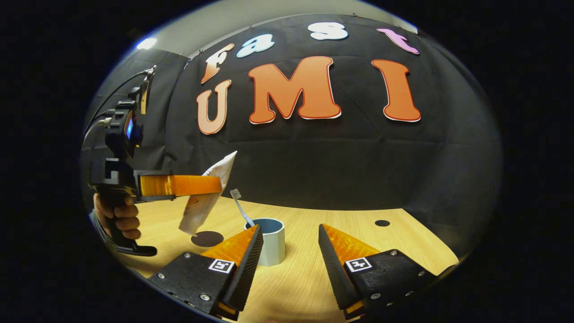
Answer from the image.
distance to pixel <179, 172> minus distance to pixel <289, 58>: 8 inches
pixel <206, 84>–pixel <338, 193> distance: 32 inches
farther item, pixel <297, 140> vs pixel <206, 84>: Pixel <206, 84>
